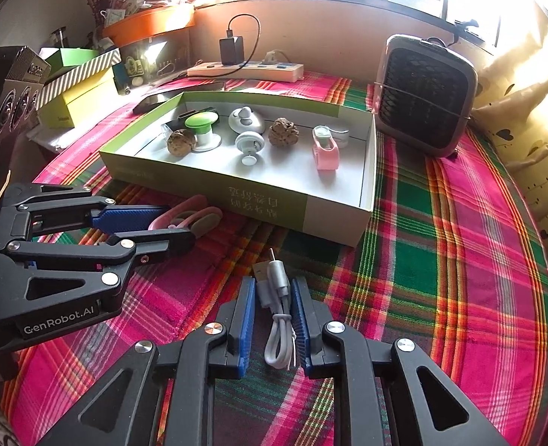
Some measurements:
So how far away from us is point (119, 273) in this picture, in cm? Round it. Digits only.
8
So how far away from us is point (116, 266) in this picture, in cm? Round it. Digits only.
9
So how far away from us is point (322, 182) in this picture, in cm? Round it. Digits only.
18
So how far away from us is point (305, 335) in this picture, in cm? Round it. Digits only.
7
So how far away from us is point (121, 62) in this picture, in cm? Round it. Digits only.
44
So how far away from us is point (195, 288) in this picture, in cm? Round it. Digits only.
13
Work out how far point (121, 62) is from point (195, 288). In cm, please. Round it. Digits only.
71
